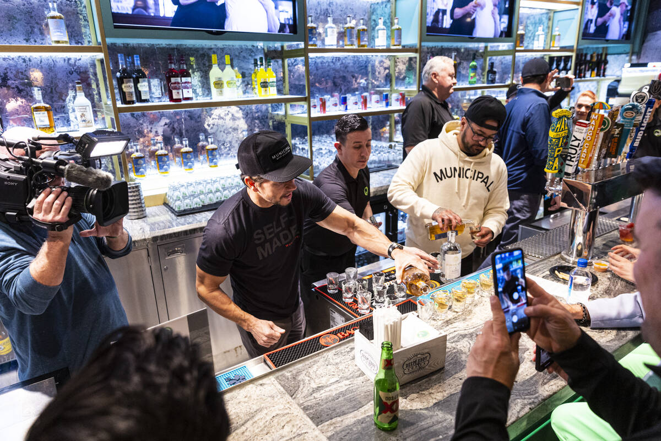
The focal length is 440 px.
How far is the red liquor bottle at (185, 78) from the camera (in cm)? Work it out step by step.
Edges: (181, 55), (188, 100)
Physical size ~ 35.0 cm
Size in pixels = sqrt((188 - 181)**2 + (100 - 55)**2) = 46 px
Distance = focal length * physical size / size in pixels = 440 * 35.0 / 46 = 334.8 cm
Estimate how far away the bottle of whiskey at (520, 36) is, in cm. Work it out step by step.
Edges: (521, 25), (519, 48)
Physical size ~ 31.5 cm
Size in pixels = sqrt((521 - 519)**2 + (48 - 25)**2) = 23 px
Distance = focal length * physical size / size in pixels = 440 * 31.5 / 23 = 602.6 cm
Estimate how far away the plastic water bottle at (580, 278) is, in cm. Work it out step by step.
Edges: (582, 257), (576, 303)
Physical size ~ 18.5 cm
Size in pixels = sqrt((582 - 576)**2 + (303 - 257)**2) = 46 px
Distance = focal length * physical size / size in pixels = 440 * 18.5 / 46 = 177.0 cm
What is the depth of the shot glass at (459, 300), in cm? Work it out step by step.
Edges: (458, 287), (459, 312)
Physical size ~ 10.1 cm
Size in pixels = sqrt((459 - 458)**2 + (312 - 287)**2) = 25 px
Distance = focal length * physical size / size in pixels = 440 * 10.1 / 25 = 177.8 cm
